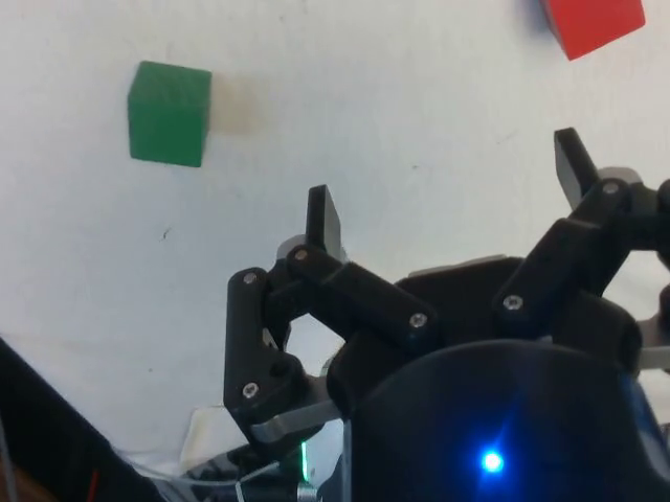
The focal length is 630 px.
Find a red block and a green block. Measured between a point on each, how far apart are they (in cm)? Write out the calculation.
Red block: at (584, 25), depth ≈ 38.7 cm
Green block: at (169, 96), depth ≈ 42.5 cm
Gap across the image ≈ 26.3 cm
Depth gap = 42.5 - 38.7 = 3.8 cm
Straight-line distance = √(gap across the image² + depth gap²) = √(26.3² + 3.8²) = 26.6 cm
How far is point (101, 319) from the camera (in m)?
0.646
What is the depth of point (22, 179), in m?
0.518
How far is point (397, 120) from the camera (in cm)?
48.9
